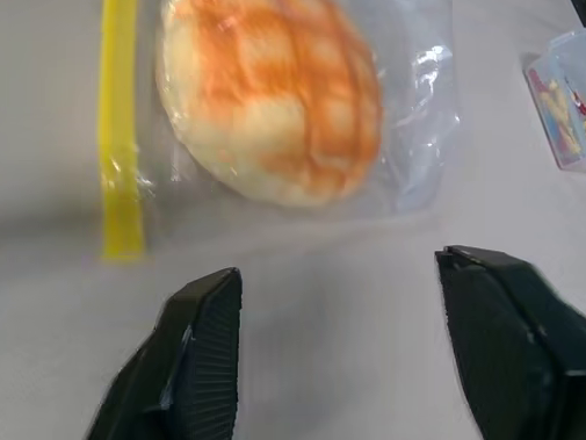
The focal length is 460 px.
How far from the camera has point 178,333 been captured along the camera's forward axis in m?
0.071

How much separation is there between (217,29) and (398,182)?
0.361 feet

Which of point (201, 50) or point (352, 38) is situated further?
point (352, 38)

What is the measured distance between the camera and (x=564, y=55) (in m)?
0.355

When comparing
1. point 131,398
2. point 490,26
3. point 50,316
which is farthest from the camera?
point 490,26

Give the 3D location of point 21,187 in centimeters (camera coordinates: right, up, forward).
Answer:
(-7.3, 0.9, 12.4)

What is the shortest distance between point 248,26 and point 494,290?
0.368ft

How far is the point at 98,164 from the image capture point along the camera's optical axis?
0.451 feet

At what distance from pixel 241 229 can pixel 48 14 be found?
0.090 metres

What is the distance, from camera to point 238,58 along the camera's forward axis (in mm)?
142

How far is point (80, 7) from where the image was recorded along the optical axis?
0.151 metres

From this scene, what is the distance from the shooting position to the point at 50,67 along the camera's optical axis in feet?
0.457

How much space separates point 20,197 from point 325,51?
10.5 cm

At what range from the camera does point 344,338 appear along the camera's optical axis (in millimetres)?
167

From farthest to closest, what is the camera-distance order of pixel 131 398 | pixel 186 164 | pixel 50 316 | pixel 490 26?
pixel 490 26 → pixel 186 164 → pixel 50 316 → pixel 131 398

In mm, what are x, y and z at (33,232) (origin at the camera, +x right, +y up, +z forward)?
(-69, -3, 122)

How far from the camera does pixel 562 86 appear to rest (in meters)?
0.358

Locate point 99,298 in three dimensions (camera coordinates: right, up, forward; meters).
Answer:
(-0.053, -0.022, 0.125)

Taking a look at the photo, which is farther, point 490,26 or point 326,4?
point 490,26

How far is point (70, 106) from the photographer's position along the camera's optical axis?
0.138 meters

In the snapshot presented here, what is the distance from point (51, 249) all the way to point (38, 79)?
52mm

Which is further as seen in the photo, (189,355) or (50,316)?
(50,316)
